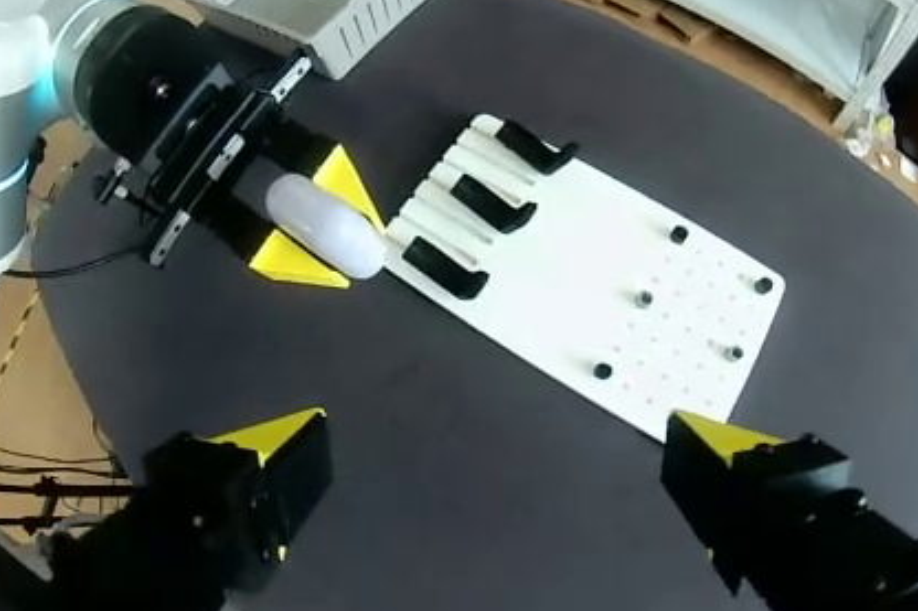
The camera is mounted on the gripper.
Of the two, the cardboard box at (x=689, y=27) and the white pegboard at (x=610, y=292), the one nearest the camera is the white pegboard.
